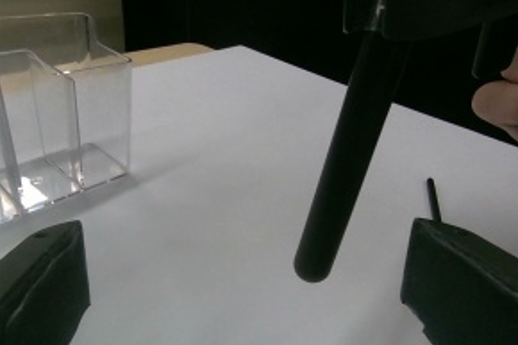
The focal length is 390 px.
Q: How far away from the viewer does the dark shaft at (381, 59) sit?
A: 8.8 centimetres
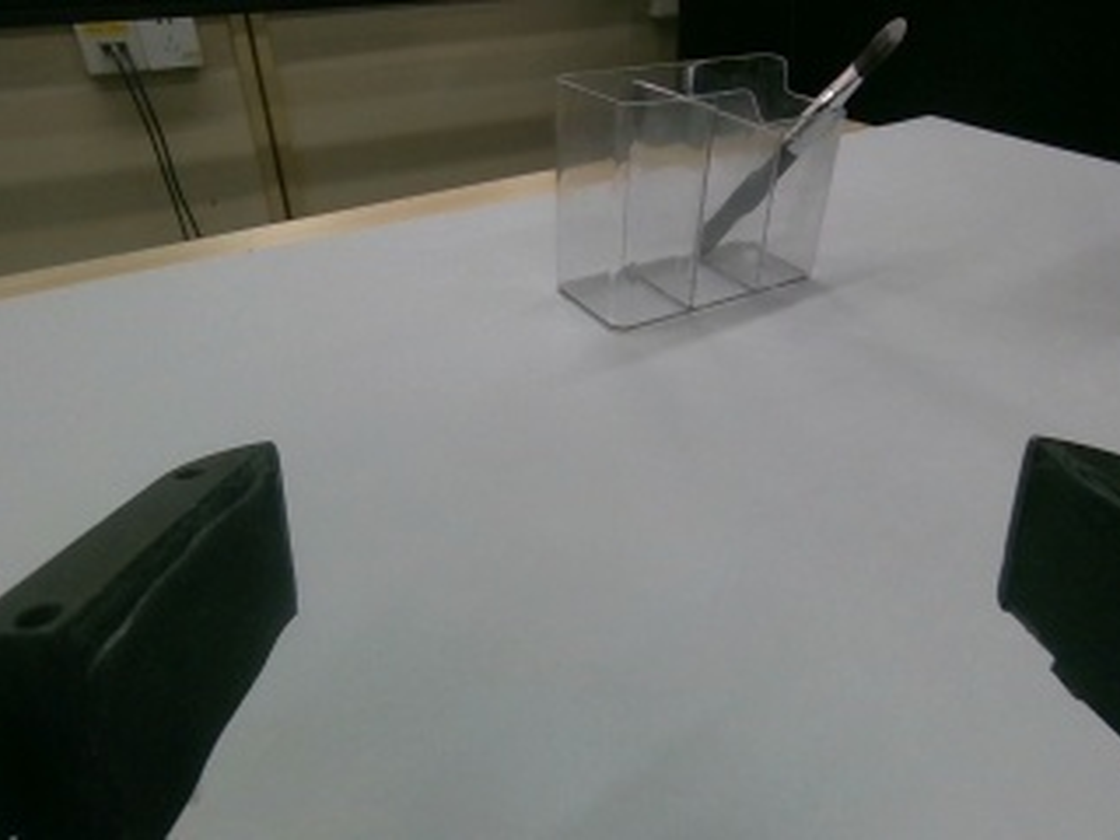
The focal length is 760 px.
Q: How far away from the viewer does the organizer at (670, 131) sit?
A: 30.1 centimetres
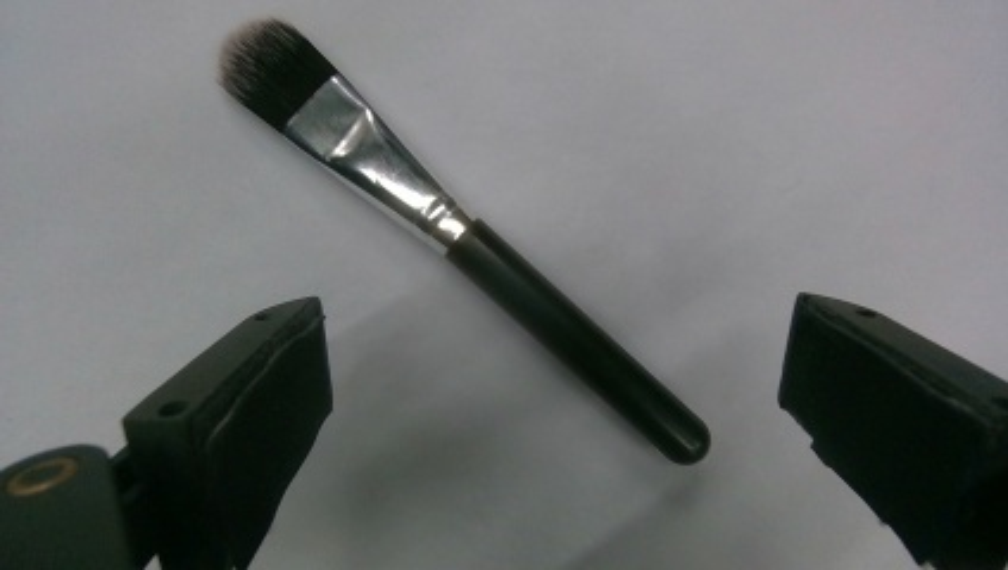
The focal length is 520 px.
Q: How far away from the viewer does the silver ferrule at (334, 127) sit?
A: 11.7 centimetres
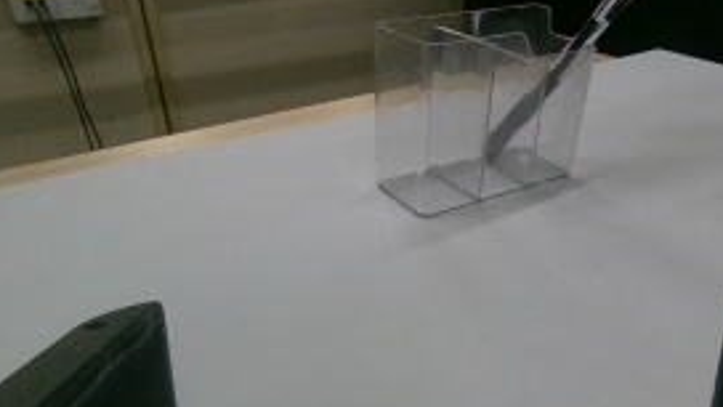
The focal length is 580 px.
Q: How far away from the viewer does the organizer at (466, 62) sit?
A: 29.9 centimetres
